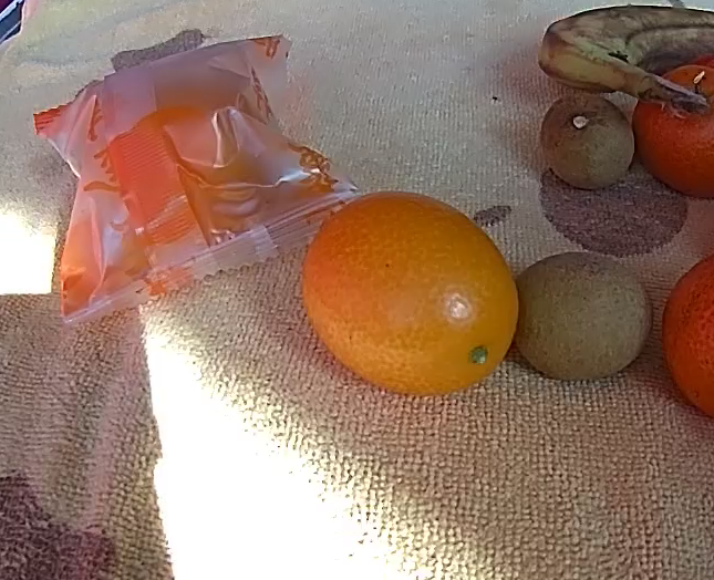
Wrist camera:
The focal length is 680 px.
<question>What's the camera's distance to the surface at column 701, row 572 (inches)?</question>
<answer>The depth is 4.0 inches.</answer>
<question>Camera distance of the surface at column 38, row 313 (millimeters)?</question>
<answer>Maybe 166 millimeters.</answer>
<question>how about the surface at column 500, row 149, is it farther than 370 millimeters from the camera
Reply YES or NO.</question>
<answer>NO</answer>
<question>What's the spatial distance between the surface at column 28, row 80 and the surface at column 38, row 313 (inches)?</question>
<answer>Estimated: 6.8 inches.</answer>
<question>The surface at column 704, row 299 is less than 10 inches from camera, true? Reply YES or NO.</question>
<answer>YES</answer>
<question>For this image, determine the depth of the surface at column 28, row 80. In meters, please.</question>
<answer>Estimated at 0.283 meters.</answer>
